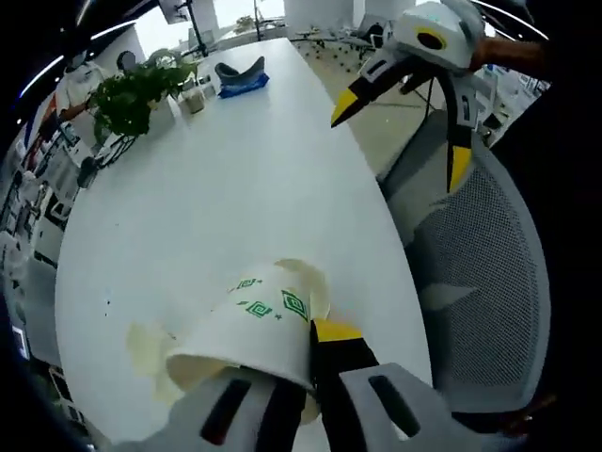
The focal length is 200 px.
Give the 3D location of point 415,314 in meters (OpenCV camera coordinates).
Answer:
(0.157, 0.130, 0.235)

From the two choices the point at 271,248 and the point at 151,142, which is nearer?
the point at 271,248

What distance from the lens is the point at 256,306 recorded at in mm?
79

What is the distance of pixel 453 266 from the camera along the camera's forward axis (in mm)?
211

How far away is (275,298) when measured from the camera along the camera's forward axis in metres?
0.089

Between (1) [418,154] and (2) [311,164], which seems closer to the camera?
(1) [418,154]

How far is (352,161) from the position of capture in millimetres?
360

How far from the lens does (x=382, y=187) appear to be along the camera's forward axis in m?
0.337

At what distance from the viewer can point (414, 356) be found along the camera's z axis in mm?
205

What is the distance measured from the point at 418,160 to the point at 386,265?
168 millimetres

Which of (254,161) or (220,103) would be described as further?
(220,103)

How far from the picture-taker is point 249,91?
53.5 cm

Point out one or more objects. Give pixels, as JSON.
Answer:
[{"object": "potted plant", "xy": [127, 94]}, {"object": "grey mesh chair", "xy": [480, 282]}]

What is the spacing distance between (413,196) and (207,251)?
343 millimetres

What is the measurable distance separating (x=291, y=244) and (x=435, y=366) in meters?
0.310

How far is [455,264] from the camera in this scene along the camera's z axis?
8.22 inches

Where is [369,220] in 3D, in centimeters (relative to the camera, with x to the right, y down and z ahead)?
(9.9, -0.7, 30.3)

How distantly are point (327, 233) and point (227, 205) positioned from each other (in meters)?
0.179
